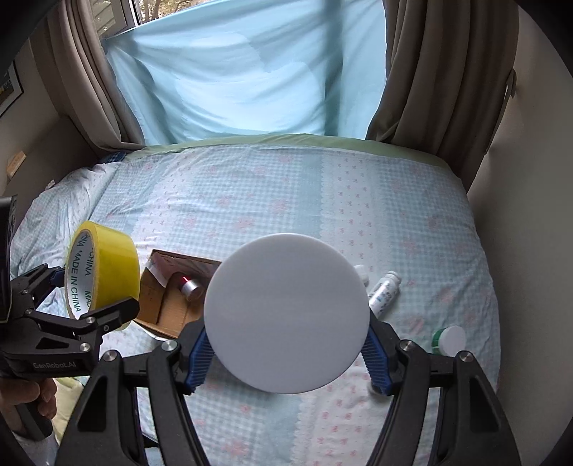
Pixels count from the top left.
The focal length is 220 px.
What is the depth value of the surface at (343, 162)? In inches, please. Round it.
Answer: 25 inches
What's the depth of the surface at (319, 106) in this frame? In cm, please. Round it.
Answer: 80 centimetres
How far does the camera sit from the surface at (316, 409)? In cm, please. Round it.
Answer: 33 centimetres
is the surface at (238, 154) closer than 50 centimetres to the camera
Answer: no
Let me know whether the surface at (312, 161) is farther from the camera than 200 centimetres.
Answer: no
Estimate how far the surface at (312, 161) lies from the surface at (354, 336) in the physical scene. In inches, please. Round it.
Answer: 25 inches
